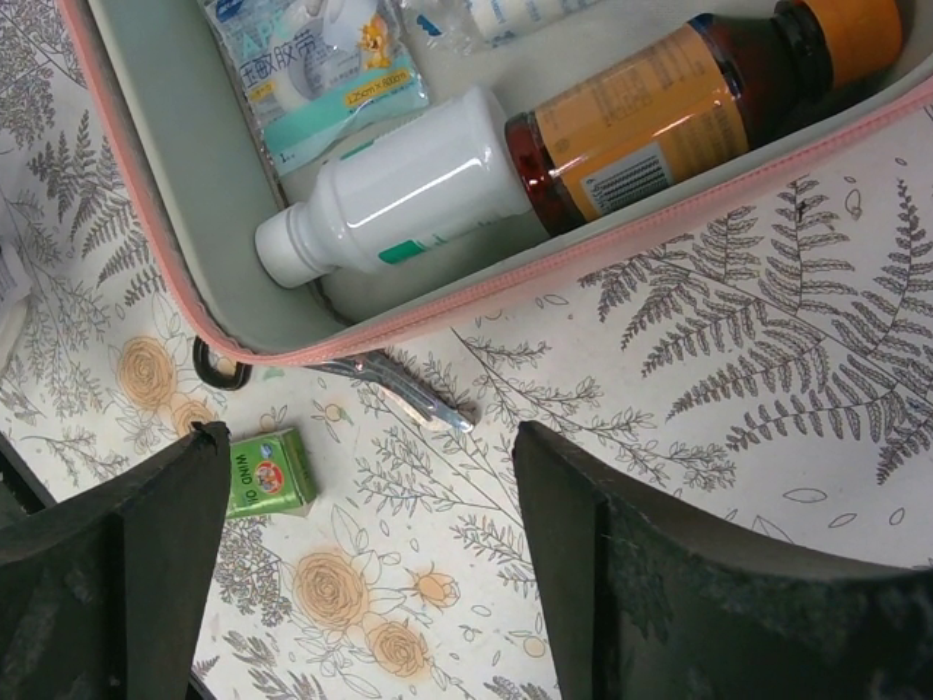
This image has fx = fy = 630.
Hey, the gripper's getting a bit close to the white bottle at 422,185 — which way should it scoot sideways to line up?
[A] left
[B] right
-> [B]
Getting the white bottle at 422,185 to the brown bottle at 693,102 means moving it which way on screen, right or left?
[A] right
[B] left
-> [A]
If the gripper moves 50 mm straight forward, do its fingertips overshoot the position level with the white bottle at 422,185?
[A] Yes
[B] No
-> [B]
